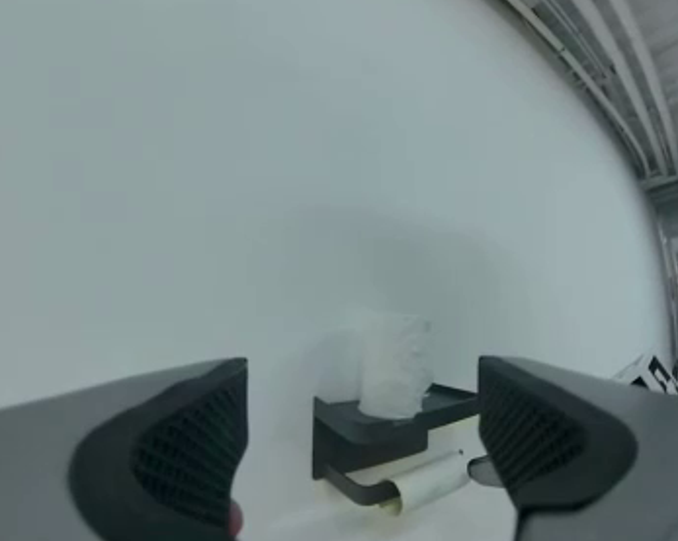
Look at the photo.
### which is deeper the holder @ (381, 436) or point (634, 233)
point (634, 233)

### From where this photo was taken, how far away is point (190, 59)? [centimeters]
roughly 28.3 centimeters

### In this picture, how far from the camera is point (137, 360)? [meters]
roughly 0.241 meters

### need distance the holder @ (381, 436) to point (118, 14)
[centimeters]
roughly 55.4 centimeters

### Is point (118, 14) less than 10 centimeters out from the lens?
no

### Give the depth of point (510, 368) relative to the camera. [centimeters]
roughly 7.6 centimeters

